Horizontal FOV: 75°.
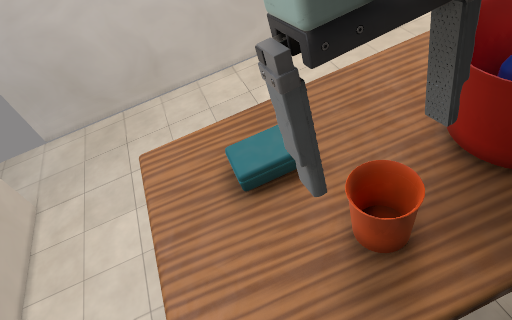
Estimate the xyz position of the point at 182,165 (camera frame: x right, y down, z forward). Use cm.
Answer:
(-16.7, 1.3, 76.6)

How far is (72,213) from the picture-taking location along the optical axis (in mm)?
1929

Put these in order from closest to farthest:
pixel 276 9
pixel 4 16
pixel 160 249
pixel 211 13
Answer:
pixel 276 9
pixel 160 249
pixel 4 16
pixel 211 13

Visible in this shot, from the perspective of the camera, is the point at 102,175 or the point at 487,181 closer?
the point at 487,181

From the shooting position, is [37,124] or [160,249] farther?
[37,124]

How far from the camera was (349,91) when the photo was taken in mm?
807

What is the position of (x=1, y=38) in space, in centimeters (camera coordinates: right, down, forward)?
(-150.4, -71.8, 199.1)

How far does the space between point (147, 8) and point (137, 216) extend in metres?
1.328

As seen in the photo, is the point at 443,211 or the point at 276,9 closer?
the point at 276,9

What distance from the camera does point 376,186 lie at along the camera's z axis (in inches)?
21.56

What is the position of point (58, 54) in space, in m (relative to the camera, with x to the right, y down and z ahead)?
(-1.262, -0.674, 2.152)

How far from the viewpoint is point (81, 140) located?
2.404m

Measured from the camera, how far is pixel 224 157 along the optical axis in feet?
2.469

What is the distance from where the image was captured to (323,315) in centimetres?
48.6

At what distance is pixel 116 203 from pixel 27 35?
3.813 ft

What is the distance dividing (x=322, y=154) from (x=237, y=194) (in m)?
0.192

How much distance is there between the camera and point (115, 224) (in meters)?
1.798

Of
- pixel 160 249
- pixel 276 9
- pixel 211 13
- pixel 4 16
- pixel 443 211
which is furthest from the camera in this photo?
pixel 211 13

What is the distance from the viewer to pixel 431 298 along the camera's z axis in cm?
46.9

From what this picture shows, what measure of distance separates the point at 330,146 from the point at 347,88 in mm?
196

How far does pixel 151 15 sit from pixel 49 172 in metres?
1.237

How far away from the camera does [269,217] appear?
0.619 meters

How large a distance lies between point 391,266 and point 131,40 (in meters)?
2.245
